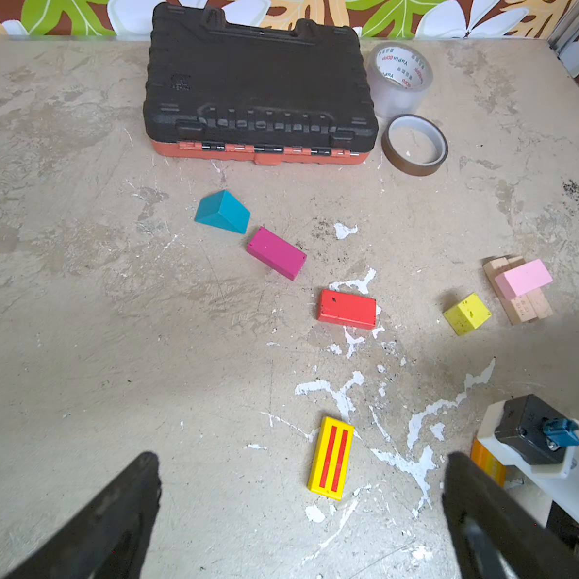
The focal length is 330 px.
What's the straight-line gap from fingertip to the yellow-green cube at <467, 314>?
309mm.
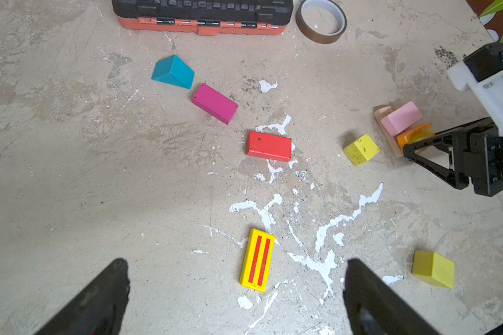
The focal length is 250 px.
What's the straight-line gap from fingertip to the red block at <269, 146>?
249mm.
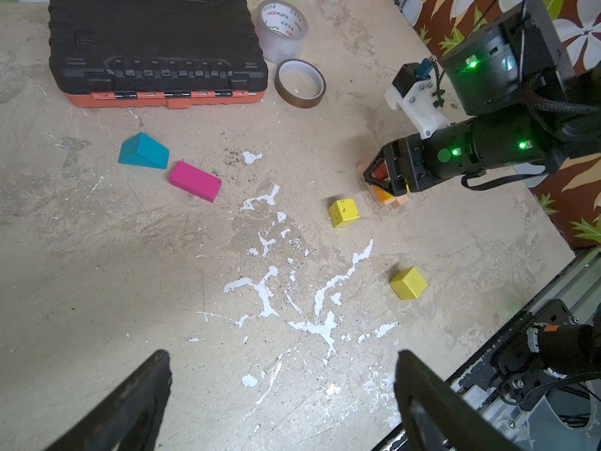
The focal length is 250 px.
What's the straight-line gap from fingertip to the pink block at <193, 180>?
280mm.
